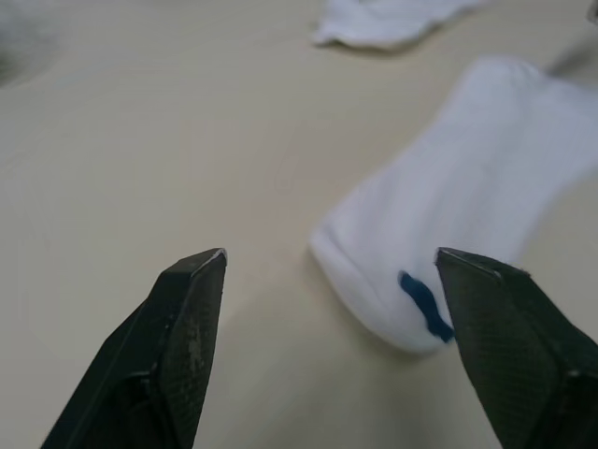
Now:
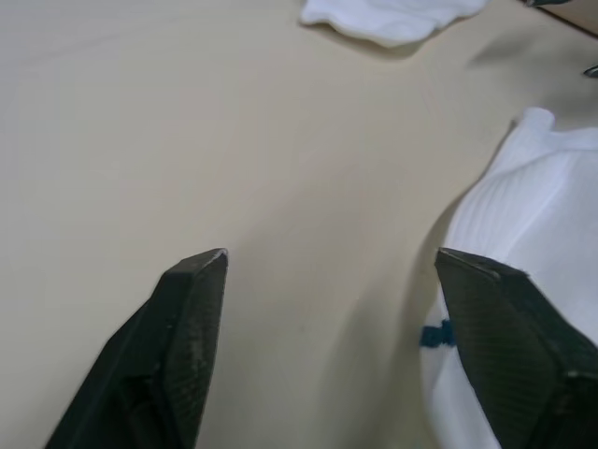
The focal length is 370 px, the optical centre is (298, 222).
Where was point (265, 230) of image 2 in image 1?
[267, 195]
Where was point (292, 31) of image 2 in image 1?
[308, 52]
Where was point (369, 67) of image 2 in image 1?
[371, 69]
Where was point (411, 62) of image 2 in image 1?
[412, 58]
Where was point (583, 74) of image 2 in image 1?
out of view
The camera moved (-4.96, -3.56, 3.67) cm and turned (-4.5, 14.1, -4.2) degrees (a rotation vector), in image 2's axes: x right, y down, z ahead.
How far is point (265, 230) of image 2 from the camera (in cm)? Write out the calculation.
Match in image 1: (267, 195)
Lens distortion: small
Without the rotation = (267, 195) rotated by (4.5, -14.1, 4.2) degrees = (174, 157)
Disparity in x = 174 - 265 = -91 px
Pixels from centre = 174 - 298 = -124 px
Depth = (focal length * move right - pixels from centre * move ahead) / disparity = (370 * (-4.96) - (-124) * 3.67) / (-91) = (-1835.2 - (-455.08)) / (-91) = -1380.12 / (-91) = 15.2 cm
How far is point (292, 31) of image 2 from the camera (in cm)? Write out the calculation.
Match in image 1: (308, 52)
Lens distortion: small
Without the rotation = (308, 52) rotated by (4.5, -14.1, 4.2) degrees = (229, 9)
Disparity in x = 229 - 292 = -63 px
Pixels from centre = 229 - 298 = -69 px
Depth = (focal length * move right - pixels from centre * move ahead) / disparity = (370 * (-4.96) - (-69) * 3.67) / (-63) = (-1835.2 - (-253.23)) / (-63) = -1581.97 / (-63) = 25.1 cm
